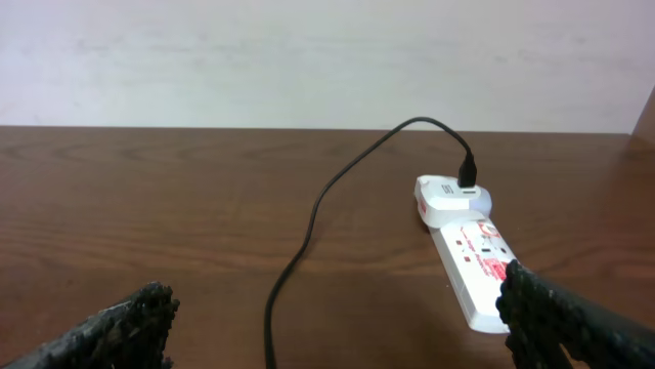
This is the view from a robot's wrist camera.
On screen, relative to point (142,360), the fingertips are higher.
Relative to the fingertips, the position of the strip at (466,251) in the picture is higher.
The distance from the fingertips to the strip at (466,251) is 25.9cm.
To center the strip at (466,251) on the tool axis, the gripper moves 13.3cm to the right and 11.8cm down.
